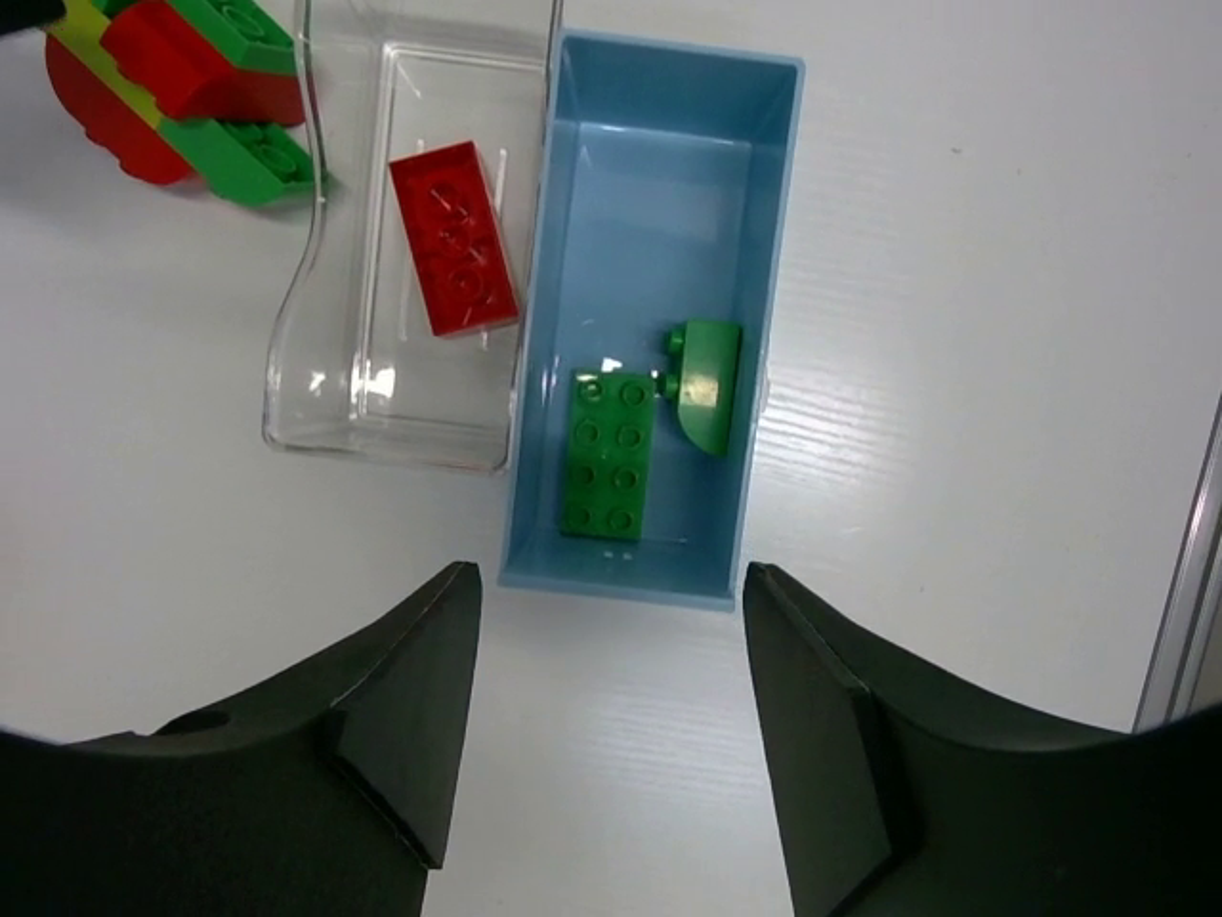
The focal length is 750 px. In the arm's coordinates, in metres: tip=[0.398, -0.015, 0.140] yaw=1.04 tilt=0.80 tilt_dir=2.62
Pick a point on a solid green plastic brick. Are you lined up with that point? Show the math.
Solid green plastic brick: pixel (613, 409)
Going straight down, the gripper lands at: (617, 503)
Gap right in the picture ≈ -0.001 m
Gap up in the picture ≈ 0.035 m
Picture right, in the arm's axes = (cos(yaw), sin(yaw)) = (cos(1.04), sin(1.04)) = (0.506, 0.862)
Picture up, in the arm's axes = (-sin(yaw), cos(yaw)) = (-0.862, 0.506)
Move = gap right × picture right + gap up × picture up = -0.001 × (0.506, 0.862) + 0.035 × (-0.862, 0.506) = (-0.031, 0.017) m
Target = tip + move = (0.398, -0.015) + (-0.031, 0.017) = (0.367, 0.002) m
Distance to move = √((-0.031)² + 0.017²) = 0.035 m
Lined up (within 0.02 m)? 0.035 ≥ 0.02, so no
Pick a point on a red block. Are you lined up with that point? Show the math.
Red block: pixel (440, 182)
Going straight down, the gripper lands at: (617, 503)
Gap right in the picture ≈ -0.063 m
Gap up in the picture ≈ 0.116 m
Picture right, in the arm's axes = (cos(yaw), sin(yaw)) = (cos(1.04), sin(1.04)) = (0.506, 0.862)
Picture up, in the arm's axes = (-sin(yaw), cos(yaw)) = (-0.862, 0.506)
Move = gap right × picture right + gap up × picture up = -0.063 × (0.506, 0.862) + 0.116 × (-0.862, 0.506) = (-0.132, 0.004) m
Target = tip + move = (0.398, -0.015) + (-0.132, 0.004) = (0.266, -0.011) m
Distance to move = √((-0.132)² + 0.004²) = 0.132 m
Lined up (within 0.02 m)? 0.132 ≥ 0.02, so no
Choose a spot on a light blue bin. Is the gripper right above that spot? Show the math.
Light blue bin: pixel (669, 153)
Going straight down, the gripper lands at: (617, 503)
Gap right in the picture ≈ 0.020 m
Gap up in the picture ≈ 0.134 m
Picture right, in the arm's axes = (cos(yaw), sin(yaw)) = (cos(1.04), sin(1.04)) = (0.506, 0.862)
Picture up, in the arm's axes = (-sin(yaw), cos(yaw)) = (-0.862, 0.506)
Move = gap right × picture right + gap up × picture up = 0.020 × (0.506, 0.862) + 0.134 × (-0.862, 0.506) = (-0.105, 0.085) m
Target = tip + move = (0.398, -0.015) + (-0.105, 0.085) = (0.293, 0.070) m
Distance to move = √((-0.105)² + 0.085²) = 0.135 m
Lined up (within 0.02 m)? 0.135 ≥ 0.02, so no
